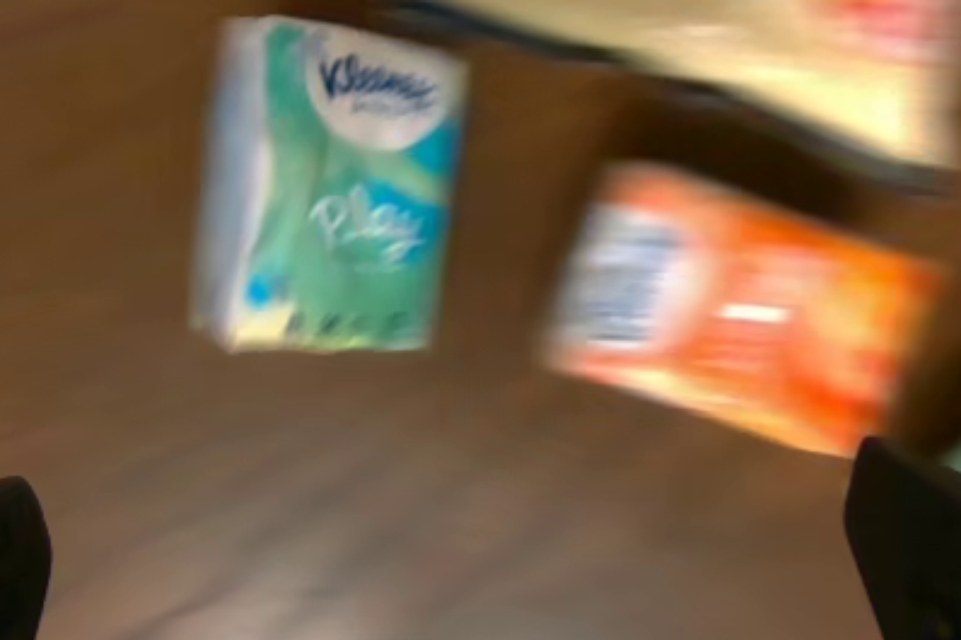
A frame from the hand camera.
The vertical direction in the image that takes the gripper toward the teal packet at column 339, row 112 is up.
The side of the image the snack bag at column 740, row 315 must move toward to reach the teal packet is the left.
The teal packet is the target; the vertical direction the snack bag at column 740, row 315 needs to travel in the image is up.
